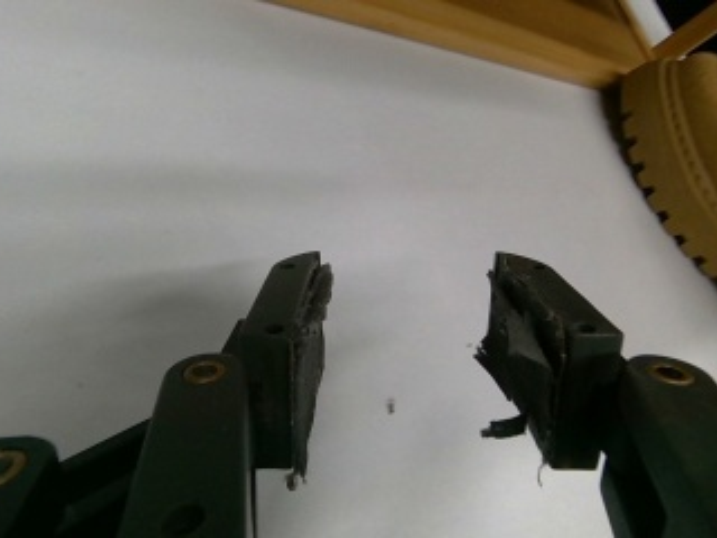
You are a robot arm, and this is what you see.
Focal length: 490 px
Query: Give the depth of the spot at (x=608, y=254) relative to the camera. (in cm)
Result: Maybe 26 cm.
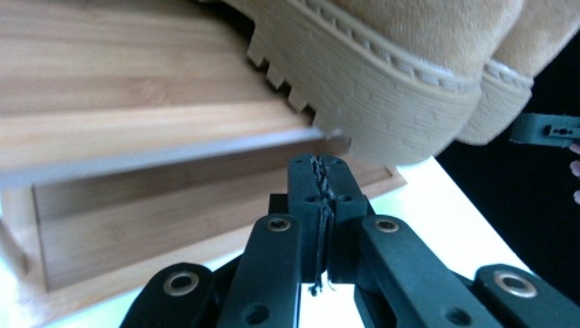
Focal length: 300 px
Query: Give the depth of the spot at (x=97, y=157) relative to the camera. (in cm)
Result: Maybe 9 cm.
